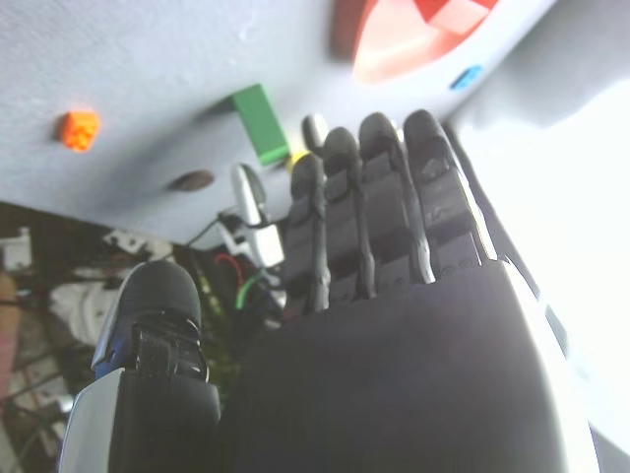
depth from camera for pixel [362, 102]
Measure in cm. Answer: Around 39.7 centimeters.
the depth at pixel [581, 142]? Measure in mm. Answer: It's roughly 439 millimeters from the lens.
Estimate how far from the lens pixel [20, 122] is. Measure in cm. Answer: Somewhere near 20.9 centimeters.
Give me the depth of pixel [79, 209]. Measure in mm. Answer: Roughly 348 millimeters from the viewpoint.
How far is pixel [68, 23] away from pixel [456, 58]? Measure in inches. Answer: They're about 15.2 inches apart.
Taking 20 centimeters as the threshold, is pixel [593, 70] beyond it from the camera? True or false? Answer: True
